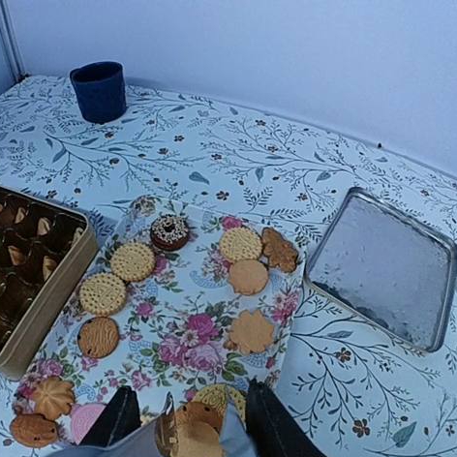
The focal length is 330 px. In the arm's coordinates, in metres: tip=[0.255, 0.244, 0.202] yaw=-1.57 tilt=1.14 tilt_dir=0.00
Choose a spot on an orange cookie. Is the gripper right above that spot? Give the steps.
Orange cookie: at (196, 451)
Spot straight below the gripper: (199, 438)
Gap right in the image ≈ -0.003 m
Gap up in the image ≈ -0.011 m
Image right, in the arm's axes = (cos(yaw), sin(yaw)) = (cos(-1.57), sin(-1.57)) = (0.001, -1.000)
Image up, in the arm's axes = (-sin(yaw), cos(yaw)) = (1.000, 0.001)
Move = gap right × image right + gap up × image up = -0.003 × (0.001, -1.000) + (-0.011) × (1.000, 0.001) = (-0.011, 0.003) m
Goal = tip + move = (0.255, 0.244) + (-0.011, 0.003) = (0.244, 0.247) m
Length of the move = √((-0.011)² + 0.003²) = 0.011 m
Lined up (within 0.02 m)? 0.011 < 0.02, so yes
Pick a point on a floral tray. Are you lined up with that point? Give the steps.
Floral tray: at (198, 334)
Spot straight below the gripper: (199, 438)
Gap right in the image ≈ 0.001 m
Gap up in the image ≈ 0.099 m
Image right, in the arm's axes = (cos(yaw), sin(yaw)) = (cos(-1.57), sin(-1.57)) = (0.001, -1.000)
Image up, in the arm's axes = (-sin(yaw), cos(yaw)) = (1.000, 0.001)
Move = gap right × image right + gap up × image up = 0.001 × (0.001, -1.000) + 0.099 × (1.000, 0.001) = (0.099, -0.001) m
Goal = tip + move = (0.255, 0.244) + (0.099, -0.001) = (0.354, 0.243) m
Length of the move = √(0.099² + (-0.001)²) = 0.099 m
Lined up (within 0.02 m)? 0.099 ≥ 0.02, so no
